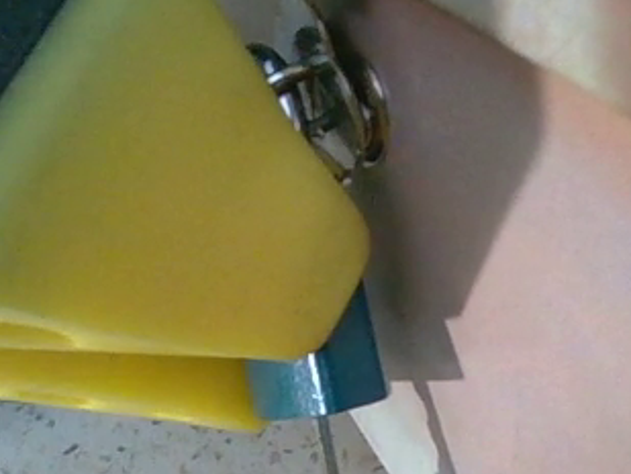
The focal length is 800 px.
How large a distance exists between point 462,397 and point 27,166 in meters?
0.053

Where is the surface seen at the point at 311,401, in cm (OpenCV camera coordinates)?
(0.0, 1.7, 8.1)

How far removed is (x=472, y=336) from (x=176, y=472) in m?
0.139

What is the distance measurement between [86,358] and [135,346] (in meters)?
0.027

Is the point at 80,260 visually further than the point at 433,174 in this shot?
No

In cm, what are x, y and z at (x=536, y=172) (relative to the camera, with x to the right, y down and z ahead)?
(1.8, -0.5, 6.7)

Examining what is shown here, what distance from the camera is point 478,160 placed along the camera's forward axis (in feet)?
0.241

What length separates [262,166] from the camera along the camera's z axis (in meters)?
0.070

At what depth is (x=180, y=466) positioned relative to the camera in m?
0.202

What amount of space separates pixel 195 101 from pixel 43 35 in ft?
0.039

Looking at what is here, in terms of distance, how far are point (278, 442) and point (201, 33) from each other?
0.149 meters

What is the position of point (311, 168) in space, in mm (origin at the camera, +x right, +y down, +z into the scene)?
(0, -6, 73)

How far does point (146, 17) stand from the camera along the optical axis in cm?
6.3

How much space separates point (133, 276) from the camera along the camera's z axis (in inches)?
2.48

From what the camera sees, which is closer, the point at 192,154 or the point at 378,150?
the point at 192,154

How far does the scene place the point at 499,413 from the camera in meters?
0.081

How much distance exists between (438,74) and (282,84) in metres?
0.020

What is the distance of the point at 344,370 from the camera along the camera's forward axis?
0.262 ft

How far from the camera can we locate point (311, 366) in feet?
0.260

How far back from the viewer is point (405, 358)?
0.100 meters
